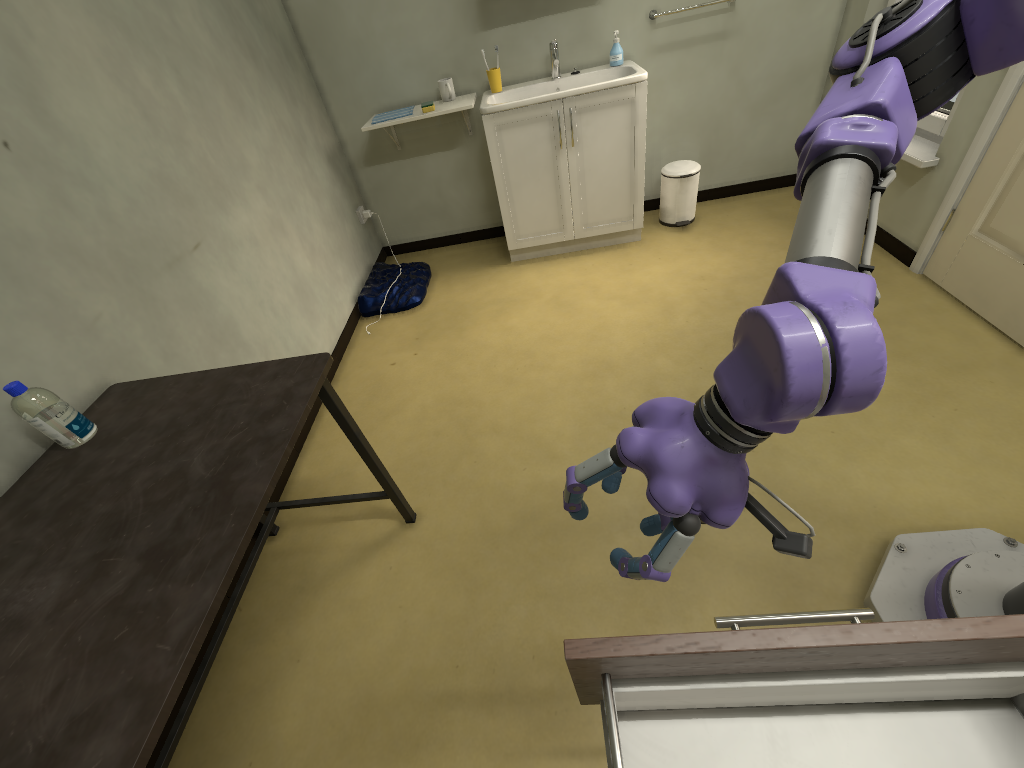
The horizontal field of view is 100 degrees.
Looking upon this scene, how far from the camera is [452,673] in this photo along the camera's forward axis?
1.123 meters

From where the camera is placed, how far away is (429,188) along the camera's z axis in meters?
2.743

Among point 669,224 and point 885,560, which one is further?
point 669,224

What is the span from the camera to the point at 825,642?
386 mm

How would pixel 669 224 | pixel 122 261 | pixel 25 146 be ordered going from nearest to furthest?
pixel 25 146, pixel 122 261, pixel 669 224

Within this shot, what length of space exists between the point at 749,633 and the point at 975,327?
2.024 metres

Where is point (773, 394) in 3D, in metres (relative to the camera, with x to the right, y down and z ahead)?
(0.183, 0.007, 0.301)

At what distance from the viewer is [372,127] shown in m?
2.243

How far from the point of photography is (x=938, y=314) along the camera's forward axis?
1.718 metres

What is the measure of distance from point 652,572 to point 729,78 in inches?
113.13

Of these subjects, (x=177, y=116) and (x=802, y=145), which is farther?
(x=177, y=116)

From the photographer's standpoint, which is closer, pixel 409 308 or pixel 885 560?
pixel 885 560

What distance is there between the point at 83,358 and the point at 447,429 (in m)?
1.078

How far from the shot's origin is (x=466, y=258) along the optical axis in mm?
2815

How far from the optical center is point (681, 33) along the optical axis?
2212 mm

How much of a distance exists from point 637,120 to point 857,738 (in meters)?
2.344

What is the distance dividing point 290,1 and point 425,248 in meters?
1.383

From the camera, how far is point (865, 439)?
1387 millimetres

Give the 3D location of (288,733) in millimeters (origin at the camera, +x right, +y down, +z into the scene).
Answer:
(-567, 887, 1093)

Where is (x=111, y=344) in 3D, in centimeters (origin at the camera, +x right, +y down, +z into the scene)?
(-103.5, -10.2, 111.3)

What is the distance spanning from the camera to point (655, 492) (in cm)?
37.1

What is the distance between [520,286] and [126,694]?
2188 mm

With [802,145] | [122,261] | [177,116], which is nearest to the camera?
[802,145]
